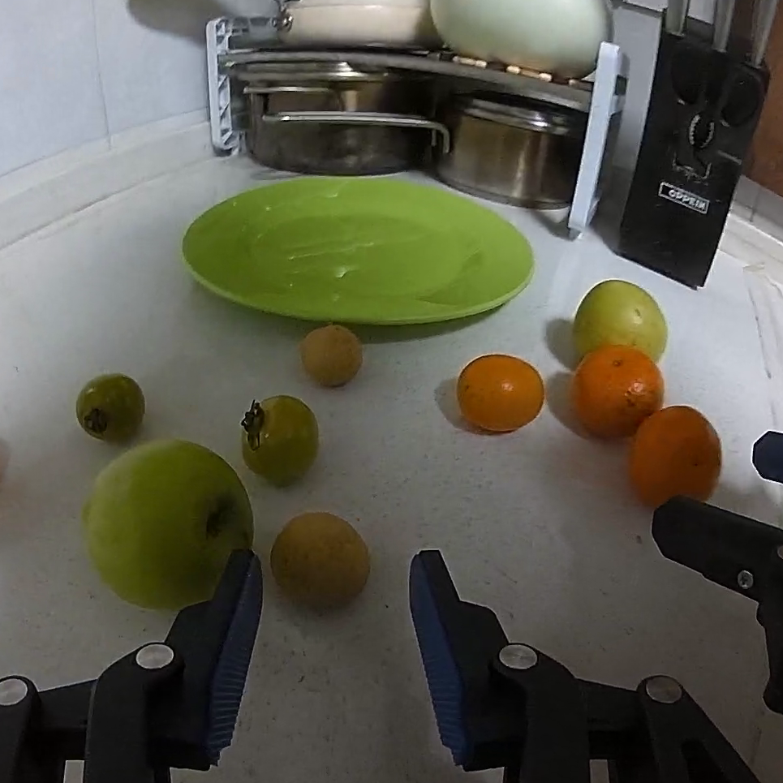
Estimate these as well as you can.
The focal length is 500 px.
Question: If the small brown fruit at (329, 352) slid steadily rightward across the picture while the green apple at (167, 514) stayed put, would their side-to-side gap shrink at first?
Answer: no

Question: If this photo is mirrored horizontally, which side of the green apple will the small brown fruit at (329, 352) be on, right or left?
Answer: left

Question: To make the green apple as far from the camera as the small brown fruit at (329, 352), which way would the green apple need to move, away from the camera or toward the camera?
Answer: away from the camera

